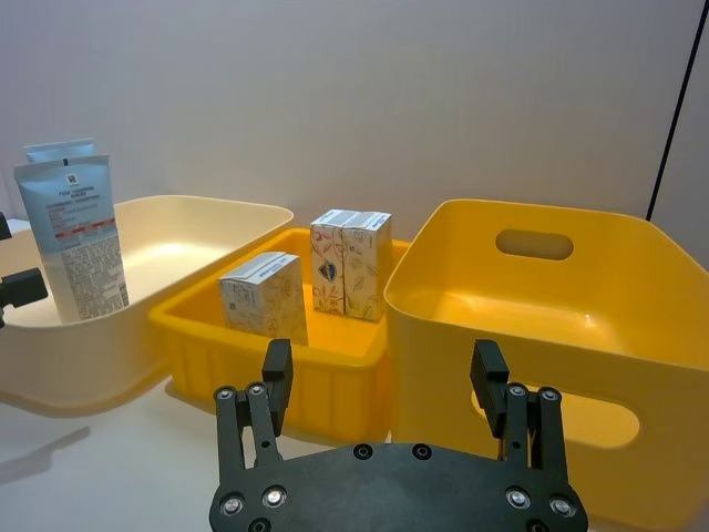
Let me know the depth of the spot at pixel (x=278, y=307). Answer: 0.324 m
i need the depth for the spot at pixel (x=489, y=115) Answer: 0.457 m
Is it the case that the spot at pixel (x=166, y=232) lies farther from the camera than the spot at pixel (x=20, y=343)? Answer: yes
